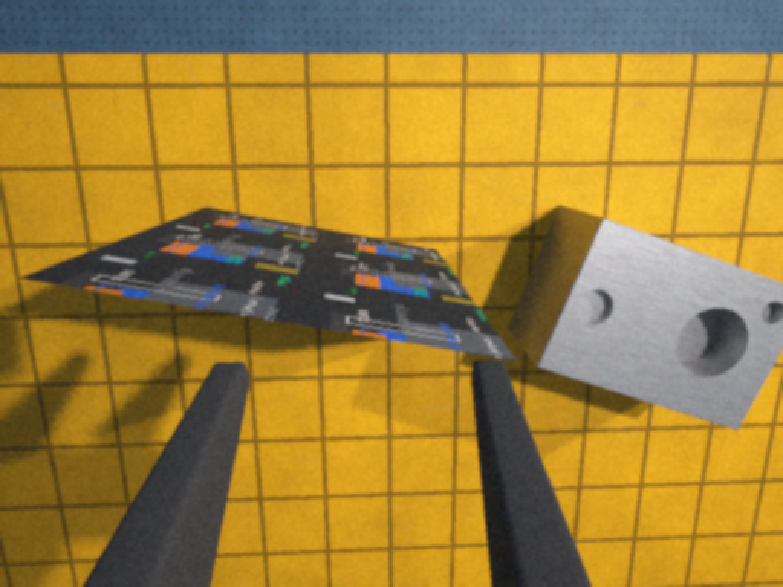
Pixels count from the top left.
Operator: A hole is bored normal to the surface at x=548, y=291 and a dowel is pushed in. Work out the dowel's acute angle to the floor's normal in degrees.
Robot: 90
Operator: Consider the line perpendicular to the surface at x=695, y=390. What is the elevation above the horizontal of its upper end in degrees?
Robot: 90
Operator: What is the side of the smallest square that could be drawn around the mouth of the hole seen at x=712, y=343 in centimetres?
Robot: 4.3
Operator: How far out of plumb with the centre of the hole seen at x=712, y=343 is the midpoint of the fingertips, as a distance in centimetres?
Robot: 21.2
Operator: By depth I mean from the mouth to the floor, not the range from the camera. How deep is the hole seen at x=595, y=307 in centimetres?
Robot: 0.6
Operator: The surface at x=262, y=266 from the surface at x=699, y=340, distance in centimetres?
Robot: 27.5
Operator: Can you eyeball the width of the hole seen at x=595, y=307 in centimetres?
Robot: 2.1
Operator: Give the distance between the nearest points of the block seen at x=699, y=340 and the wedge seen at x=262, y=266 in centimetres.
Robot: 6.1
